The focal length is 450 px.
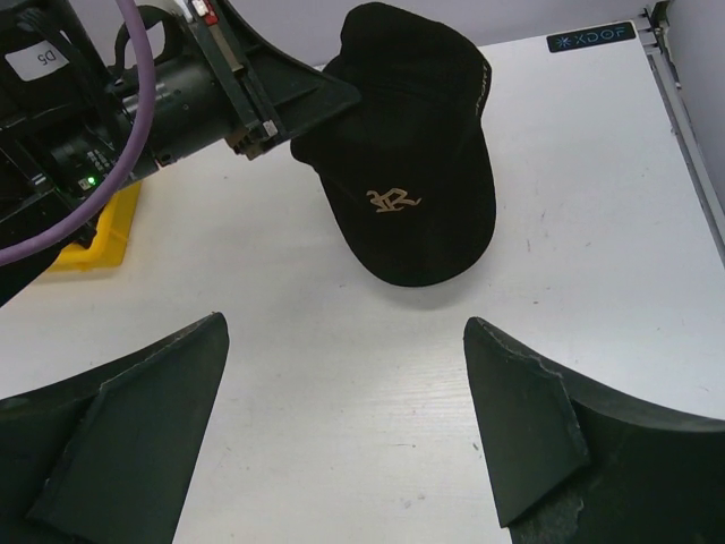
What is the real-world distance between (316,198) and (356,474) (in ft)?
1.141

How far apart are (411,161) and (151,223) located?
1.518 feet

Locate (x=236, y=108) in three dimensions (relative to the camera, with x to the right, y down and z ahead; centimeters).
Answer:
(-7.9, -10.6, 27.5)

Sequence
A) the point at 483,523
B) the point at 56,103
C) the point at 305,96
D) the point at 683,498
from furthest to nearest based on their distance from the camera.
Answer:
the point at 483,523 → the point at 305,96 → the point at 56,103 → the point at 683,498

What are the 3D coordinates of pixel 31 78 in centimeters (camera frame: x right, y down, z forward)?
(-16.3, -9.8, 21.5)

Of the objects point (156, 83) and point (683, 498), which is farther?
point (156, 83)

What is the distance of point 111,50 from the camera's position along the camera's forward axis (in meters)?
0.681

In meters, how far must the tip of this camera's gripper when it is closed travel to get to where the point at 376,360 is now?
0.360

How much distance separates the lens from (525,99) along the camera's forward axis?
591 millimetres

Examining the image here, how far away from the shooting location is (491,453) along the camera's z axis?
12.0 cm

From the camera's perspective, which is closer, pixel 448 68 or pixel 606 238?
pixel 448 68

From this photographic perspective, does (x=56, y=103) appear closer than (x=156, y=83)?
Yes

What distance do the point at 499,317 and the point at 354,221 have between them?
0.192 meters

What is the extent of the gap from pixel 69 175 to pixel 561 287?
45.6cm

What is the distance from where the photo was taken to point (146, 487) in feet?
0.315

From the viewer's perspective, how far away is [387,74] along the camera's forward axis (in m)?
0.346

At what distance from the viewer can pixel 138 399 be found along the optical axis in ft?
0.302

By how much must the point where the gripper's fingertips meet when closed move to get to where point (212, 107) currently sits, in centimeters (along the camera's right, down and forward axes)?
(-8.9, -12.5, 13.0)

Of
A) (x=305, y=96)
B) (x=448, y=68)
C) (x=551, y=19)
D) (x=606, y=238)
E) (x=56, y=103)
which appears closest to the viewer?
(x=56, y=103)

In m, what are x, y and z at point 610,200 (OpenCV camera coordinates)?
(0.286, -0.091, 0.510)

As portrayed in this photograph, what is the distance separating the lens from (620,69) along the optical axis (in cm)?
57.6

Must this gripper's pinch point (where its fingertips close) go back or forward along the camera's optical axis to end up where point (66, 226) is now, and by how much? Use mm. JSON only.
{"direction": "forward", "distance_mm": 79}

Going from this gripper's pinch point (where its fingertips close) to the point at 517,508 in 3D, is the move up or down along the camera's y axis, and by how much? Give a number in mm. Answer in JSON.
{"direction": "down", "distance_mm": 36}

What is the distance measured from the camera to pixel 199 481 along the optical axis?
493mm

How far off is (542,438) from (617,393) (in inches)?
0.67

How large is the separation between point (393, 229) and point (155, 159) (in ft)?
0.721

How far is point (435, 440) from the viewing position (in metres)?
0.455
